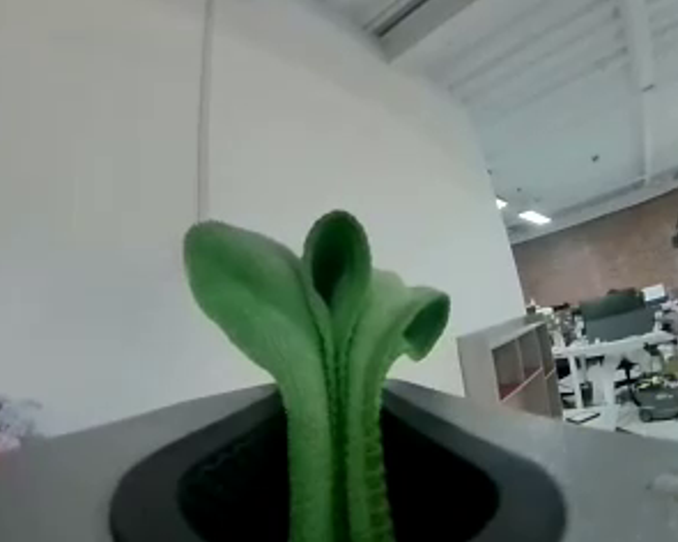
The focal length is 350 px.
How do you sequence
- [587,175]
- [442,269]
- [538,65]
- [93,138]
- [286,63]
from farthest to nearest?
[587,175], [538,65], [442,269], [286,63], [93,138]

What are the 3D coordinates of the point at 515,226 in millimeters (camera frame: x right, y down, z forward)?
(2856, -655, 5223)

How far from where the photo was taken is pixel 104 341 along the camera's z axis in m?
0.571

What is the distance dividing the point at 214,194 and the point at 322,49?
88.1 cm

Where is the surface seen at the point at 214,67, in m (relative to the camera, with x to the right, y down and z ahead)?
(-0.361, -0.574, 0.849)

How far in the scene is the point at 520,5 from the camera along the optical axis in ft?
4.770

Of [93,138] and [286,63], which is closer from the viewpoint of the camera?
[93,138]

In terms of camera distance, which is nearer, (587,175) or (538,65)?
(538,65)

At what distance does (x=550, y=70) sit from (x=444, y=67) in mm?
875

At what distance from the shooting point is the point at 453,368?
134.0cm

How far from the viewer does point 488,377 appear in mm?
1288

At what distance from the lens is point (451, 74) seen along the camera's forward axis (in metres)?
2.020

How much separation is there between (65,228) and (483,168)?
2334 mm

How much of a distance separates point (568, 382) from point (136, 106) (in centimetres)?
465.9

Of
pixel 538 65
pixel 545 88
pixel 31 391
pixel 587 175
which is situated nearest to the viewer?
pixel 31 391

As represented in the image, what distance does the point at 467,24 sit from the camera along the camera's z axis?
4.518 ft

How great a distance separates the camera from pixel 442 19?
1.368m

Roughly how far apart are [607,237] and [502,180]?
2.632 meters

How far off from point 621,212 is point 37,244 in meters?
6.612

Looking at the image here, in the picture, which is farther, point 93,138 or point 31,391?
point 93,138

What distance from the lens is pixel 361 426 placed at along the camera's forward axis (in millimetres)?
91

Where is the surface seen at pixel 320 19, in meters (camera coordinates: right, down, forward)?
(-0.081, -1.112, 1.285)

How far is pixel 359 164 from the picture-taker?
4.001 ft
